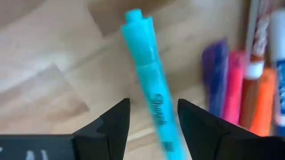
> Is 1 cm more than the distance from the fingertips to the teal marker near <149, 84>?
no
